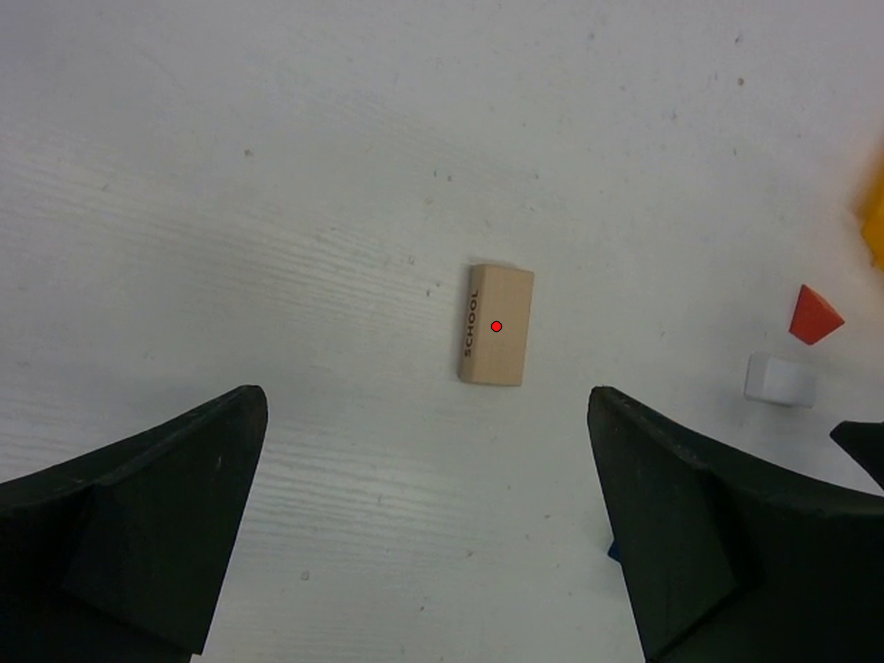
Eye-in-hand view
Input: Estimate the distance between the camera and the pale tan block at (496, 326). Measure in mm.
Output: 268 millimetres
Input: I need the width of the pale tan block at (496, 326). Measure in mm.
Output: 33 millimetres
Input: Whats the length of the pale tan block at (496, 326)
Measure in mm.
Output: 59 millimetres
